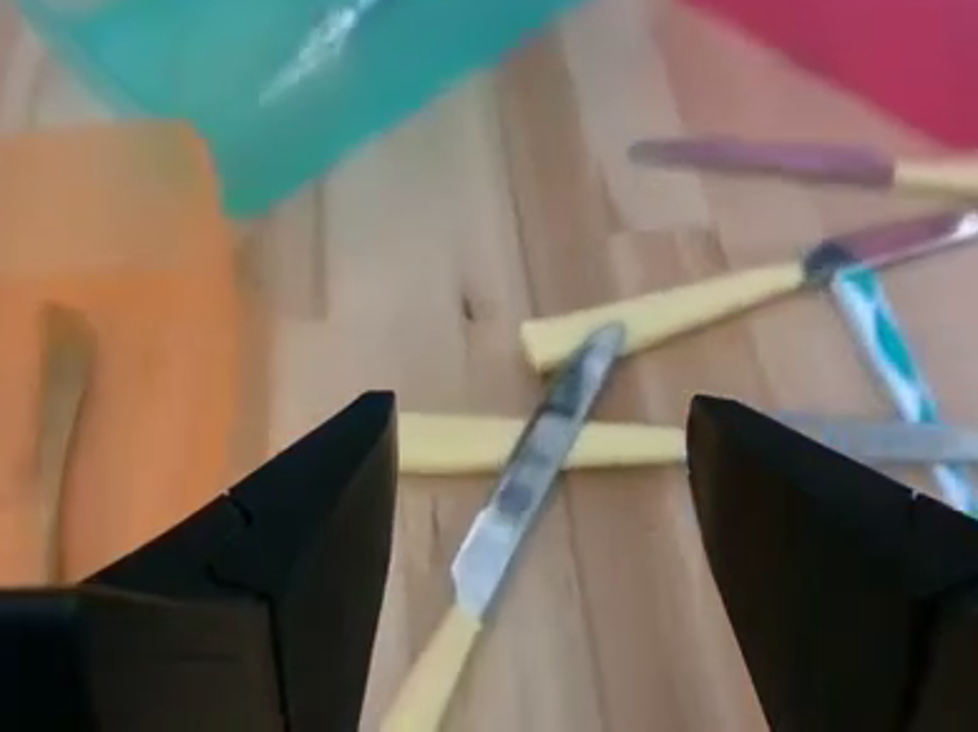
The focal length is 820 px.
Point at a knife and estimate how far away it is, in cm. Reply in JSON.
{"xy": [657, 315], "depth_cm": 29.8}
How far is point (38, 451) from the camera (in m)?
0.28
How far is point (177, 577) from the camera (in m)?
0.06
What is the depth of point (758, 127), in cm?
35.3
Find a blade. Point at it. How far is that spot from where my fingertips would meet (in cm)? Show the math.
Where the fingertips would meet: pixel (543, 429), depth ≈ 11.0 cm
Blade: pixel (501, 526), depth ≈ 25.8 cm
Forward = object depth - fingertip depth = 25.8 - 11.0 = 14.8 cm
Right of the fingertips ≈ 0.0 cm
Down from the fingertips ≈ 5.7 cm
Straight-line distance = √(forward² + right² + down²) = √(14.8² + 0.0² + 5.7²) = 15.9 cm
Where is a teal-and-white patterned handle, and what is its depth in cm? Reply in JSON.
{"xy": [858, 293], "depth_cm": 30.0}
